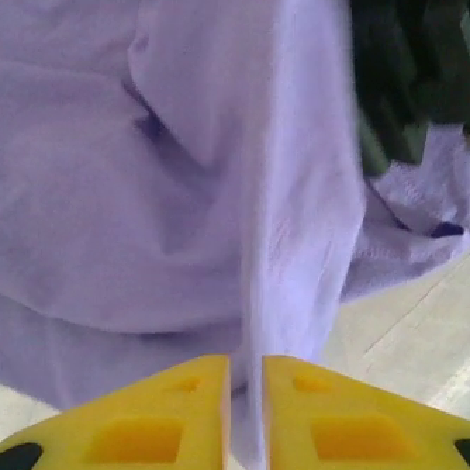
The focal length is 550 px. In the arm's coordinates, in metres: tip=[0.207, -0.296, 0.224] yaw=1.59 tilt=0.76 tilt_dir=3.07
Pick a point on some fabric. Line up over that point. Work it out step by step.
Fabric: at (83, 180)
Where the gripper would land: (214, 357)
Error right in the picture ≈ -0.071 m
Error up in the picture ≈ 0.092 m
Picture right, in the arm's axes = (cos(yaw), sin(yaw)) = (cos(1.59), sin(1.59)) = (-0.019, 1.000)
Picture up, in the arm's axes = (-sin(yaw), cos(yaw)) = (-1.000, -0.019)
Move = error right * picture right + error up * picture up = -0.071 * (-0.019, 1.000) + 0.092 * (-1.000, -0.019) = (-0.091, -0.073) m
New position = tip + move = (0.207, -0.296) + (-0.091, -0.073) = (0.116, -0.369) m
Distance to move = sqrt((-0.091)^2 + (-0.073)^2) = 0.117 m
Already lined up (within 0.02 m)? 0.117 >= 0.02, so no
